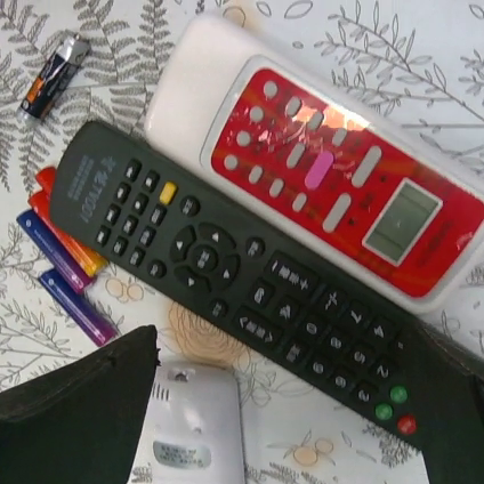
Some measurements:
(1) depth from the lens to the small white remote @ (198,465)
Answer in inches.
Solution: Around 8 in
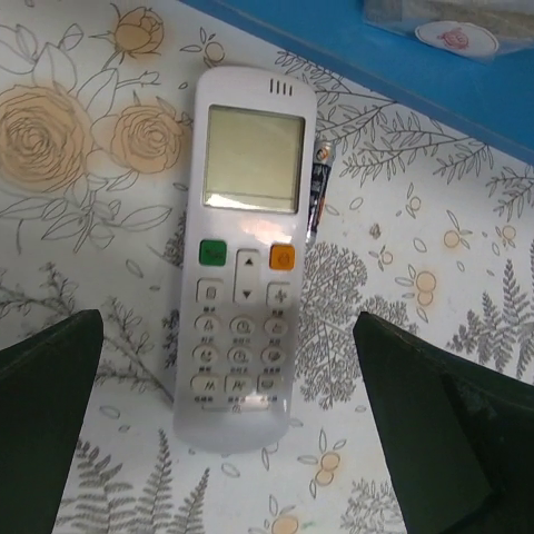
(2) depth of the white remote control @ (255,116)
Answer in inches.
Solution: Around 6 in
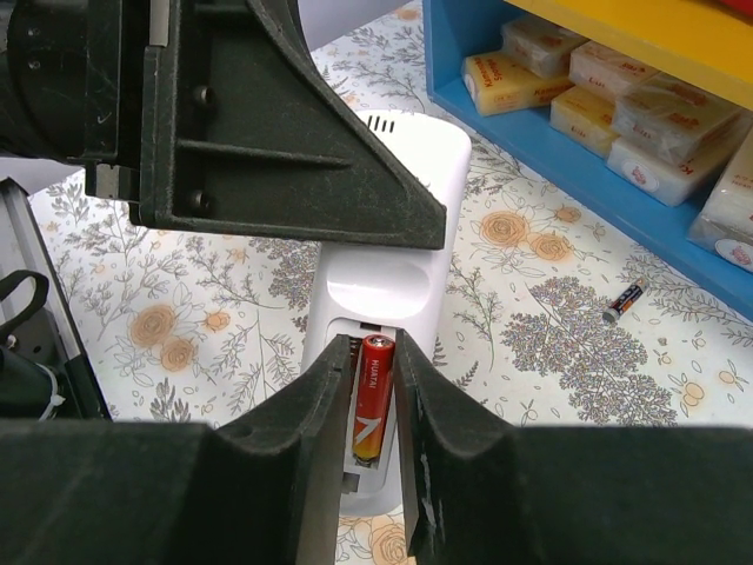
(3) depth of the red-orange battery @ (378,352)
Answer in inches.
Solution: Around 6 in
